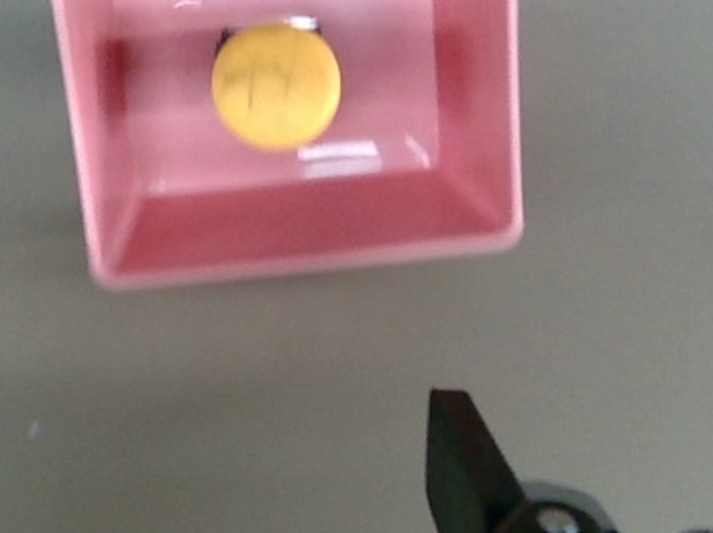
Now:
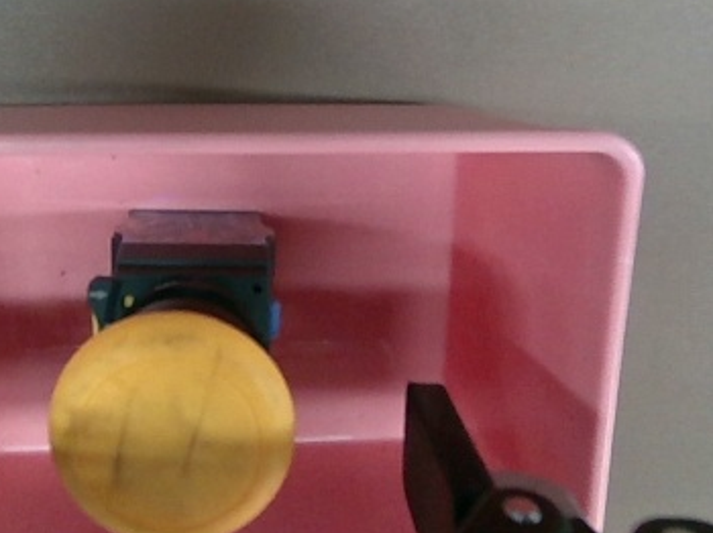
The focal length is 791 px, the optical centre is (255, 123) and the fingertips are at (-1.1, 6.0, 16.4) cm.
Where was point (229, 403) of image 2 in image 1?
[304, 61]
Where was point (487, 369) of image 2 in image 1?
[460, 100]
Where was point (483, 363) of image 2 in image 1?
[458, 98]
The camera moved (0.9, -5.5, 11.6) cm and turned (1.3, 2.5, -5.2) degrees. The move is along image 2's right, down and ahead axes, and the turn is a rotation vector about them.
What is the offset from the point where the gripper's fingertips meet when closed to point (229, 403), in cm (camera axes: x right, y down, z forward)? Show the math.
In image 1: (304, 61)
Lens distortion: small
Corrected for the turn = (304, 61) rotated by (-1.3, -2.5, 5.2) degrees = (274, 82)
Parallax in y = 82 − 403 = -321 px
Pixels from centre = 82 − 123 = -41 px
Depth = (focal length × move down − pixels from centre × move ahead) / parallax = (791 × (-5.5) − (-41) × 11.6) / (-321) = (-4350.5 − (-475.6)) / (-321) = -3874.9 / (-321) = 12.1 cm
Right of the camera = (x − centre x) × depth / focal length = (229 − 255) × 12.1 / 791 = -0.4 cm
Down from the camera = (y − centre y) × depth / focal length = (403 − 123) × 12.1 / 791 = 4.3 cm
Offset = (right, down, depth) − fingertips = (-0.4, 4.3, 12.1) − (-1.1, 6.0, 16.4) = (0.7, -1.7, -4.3) cm
Between the fingers? no
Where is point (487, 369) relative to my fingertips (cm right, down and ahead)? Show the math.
In image 1: (460, 100)
Lens distortion: small
Corrected for the turn = (460, 100) rotated by (-1.3, -2.5, 5.2) degrees = (424, 135)
Parallax in y = 135 − 369 = -234 px
Pixels from centre = 135 − 123 = 12 px
Depth = (focal length × move down − pixels from centre × move ahead) / parallax = (791 × (-5.5) − 12 × 11.6) / (-234) = (-4350.5 − 139.2) / (-234) = -4489.7 / (-234) = 19.2 cm
Right of the camera = (x − centre x) × depth / focal length = (487 − 255) × 19.2 / 791 = 5.6 cm
Down from the camera = (y − centre y) × depth / focal length = (369 − 123) × 19.2 / 791 = 6.0 cm
Offset = (right, down, depth) − fingertips = (5.6, 6.0, 19.2) − (-1.1, 6.0, 16.4) = (6.7, 0.0, 2.8) cm
Between the fingers? no
